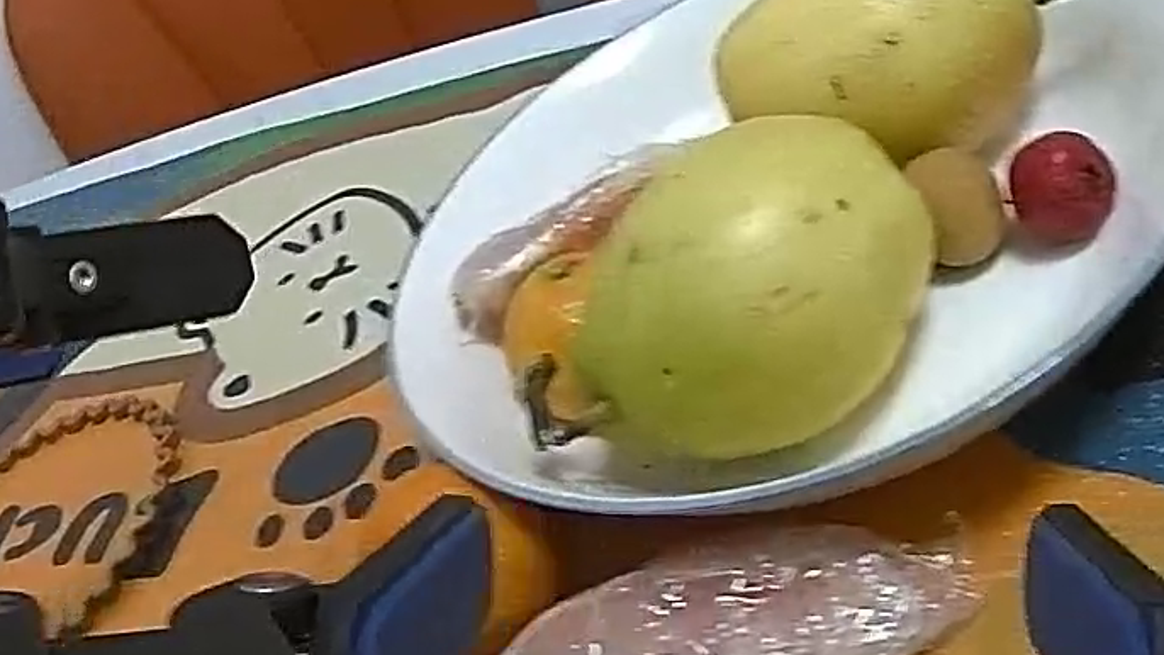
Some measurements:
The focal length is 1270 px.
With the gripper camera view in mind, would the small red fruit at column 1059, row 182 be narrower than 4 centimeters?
Yes.
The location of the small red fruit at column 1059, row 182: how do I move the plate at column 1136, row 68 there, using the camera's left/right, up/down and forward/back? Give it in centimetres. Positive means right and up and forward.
[-2.4, -2.7, -1.9]
